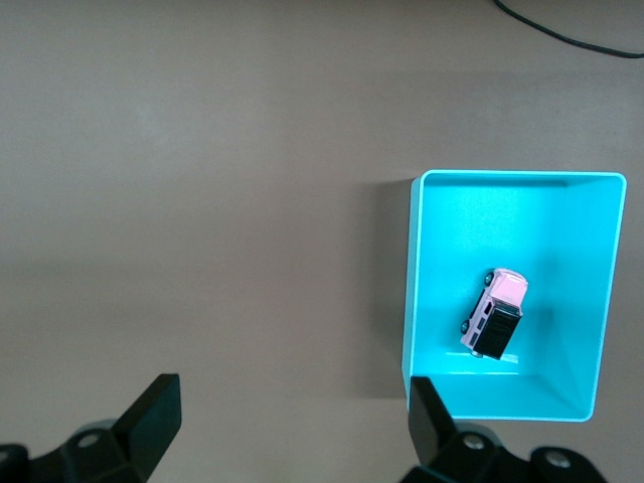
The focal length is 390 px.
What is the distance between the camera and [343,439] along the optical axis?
23.38 inches

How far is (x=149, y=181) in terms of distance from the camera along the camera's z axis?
0.541 meters

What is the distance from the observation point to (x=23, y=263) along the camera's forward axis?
564 mm

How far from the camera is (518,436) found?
0.583 m

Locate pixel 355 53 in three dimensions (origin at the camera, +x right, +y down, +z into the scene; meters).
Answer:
(0.041, -0.249, 0.509)

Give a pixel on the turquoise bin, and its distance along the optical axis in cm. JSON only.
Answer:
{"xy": [415, 283], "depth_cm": 46.0}

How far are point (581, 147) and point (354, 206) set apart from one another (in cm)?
31.6

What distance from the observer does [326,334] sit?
1.865ft

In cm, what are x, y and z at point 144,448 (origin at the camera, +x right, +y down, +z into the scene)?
(-5.6, 6.4, 12.0)

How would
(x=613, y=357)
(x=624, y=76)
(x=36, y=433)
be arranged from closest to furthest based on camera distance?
(x=624, y=76) < (x=613, y=357) < (x=36, y=433)

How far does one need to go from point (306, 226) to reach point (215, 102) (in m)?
0.208

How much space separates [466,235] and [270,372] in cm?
34.7

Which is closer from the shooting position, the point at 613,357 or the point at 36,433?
the point at 613,357

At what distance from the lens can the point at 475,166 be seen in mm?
530

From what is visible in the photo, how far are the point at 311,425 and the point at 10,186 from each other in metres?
0.558

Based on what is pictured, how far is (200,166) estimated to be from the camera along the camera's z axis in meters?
0.537

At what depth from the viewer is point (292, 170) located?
53.4cm

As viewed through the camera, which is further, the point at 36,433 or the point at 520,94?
the point at 36,433

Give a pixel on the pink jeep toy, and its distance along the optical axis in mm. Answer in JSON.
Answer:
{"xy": [493, 313], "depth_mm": 499}
